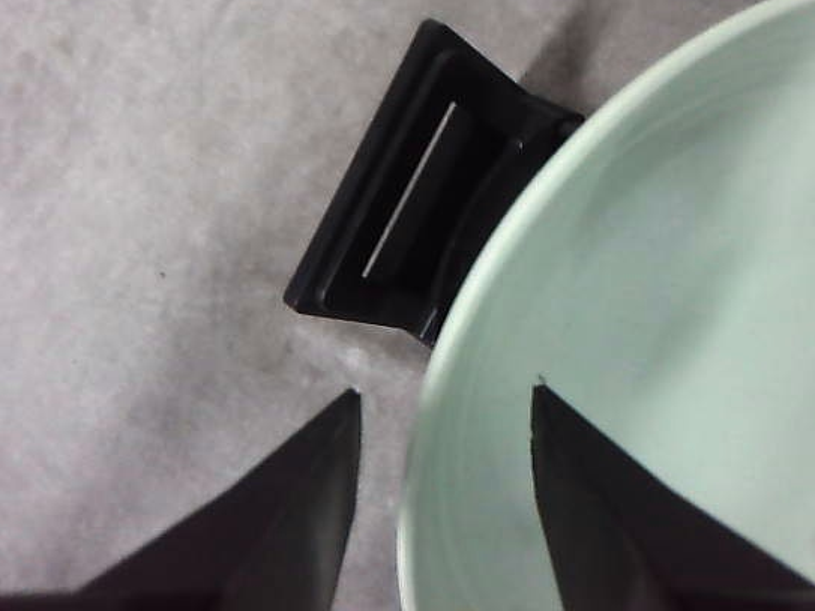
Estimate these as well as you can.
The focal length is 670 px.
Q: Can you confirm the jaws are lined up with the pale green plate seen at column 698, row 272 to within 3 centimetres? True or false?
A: false
